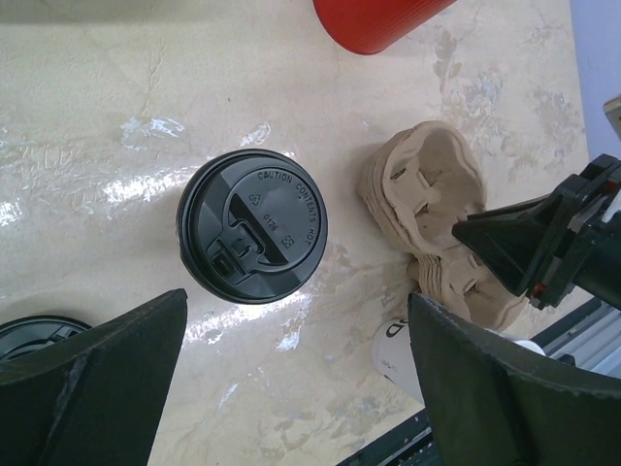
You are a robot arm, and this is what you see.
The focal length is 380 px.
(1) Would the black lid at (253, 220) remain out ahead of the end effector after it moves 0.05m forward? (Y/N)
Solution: Y
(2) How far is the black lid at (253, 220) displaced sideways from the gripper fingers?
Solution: 0.026m left
